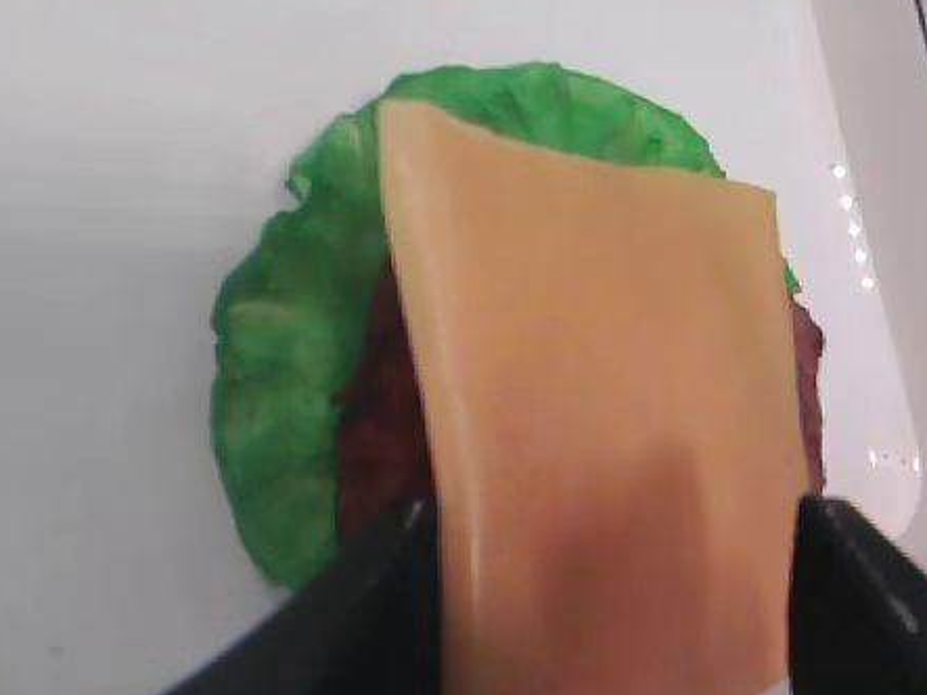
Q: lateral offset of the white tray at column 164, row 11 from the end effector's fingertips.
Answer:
Just about 2.9 in left.
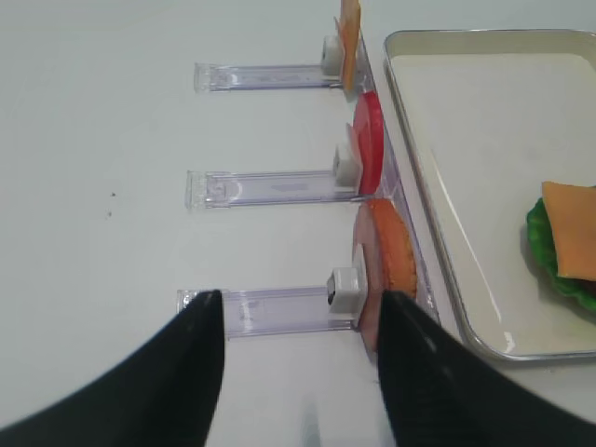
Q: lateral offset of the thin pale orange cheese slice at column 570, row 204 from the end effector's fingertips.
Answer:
Just about 8.0 in right.
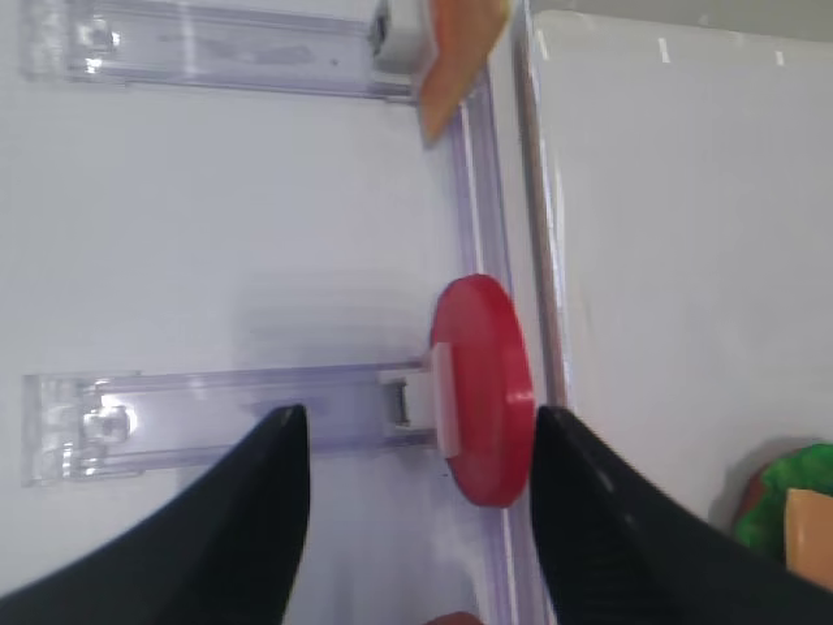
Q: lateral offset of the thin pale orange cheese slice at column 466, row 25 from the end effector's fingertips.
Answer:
Just about 0.7 in right.
